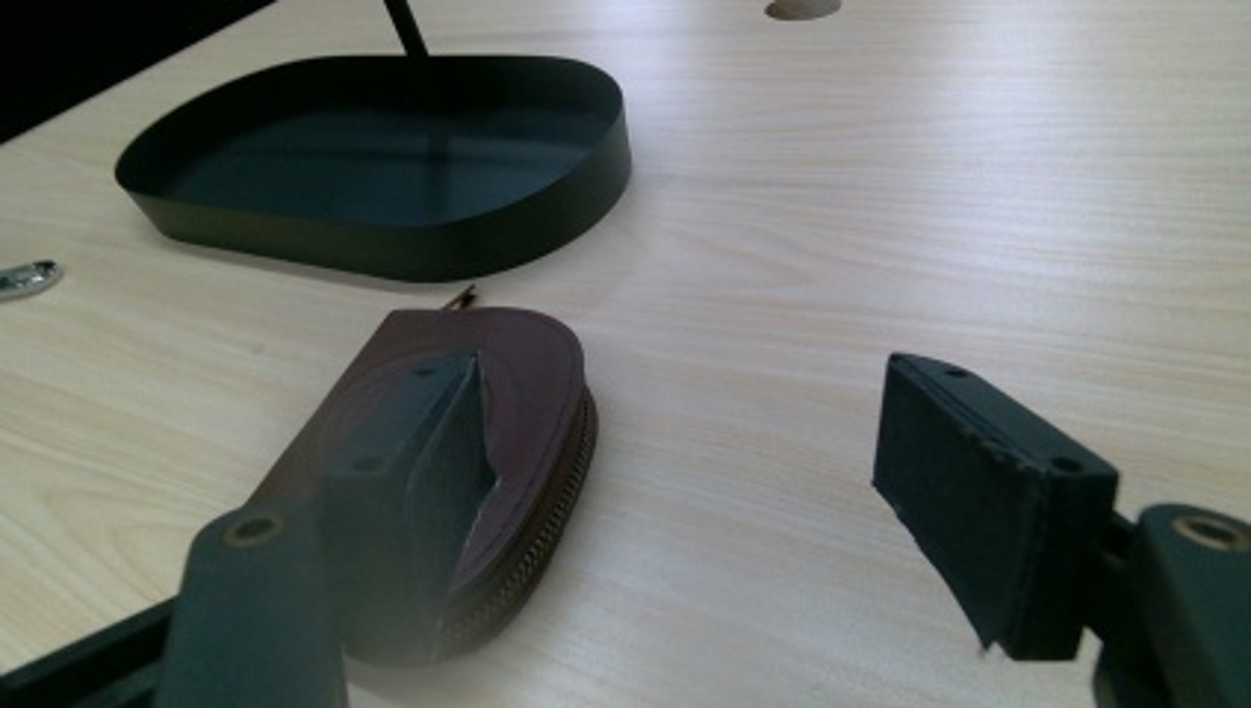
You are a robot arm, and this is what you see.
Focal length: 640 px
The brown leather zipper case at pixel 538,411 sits 18.2 cm from the camera.
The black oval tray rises 2.9 cm from the table.
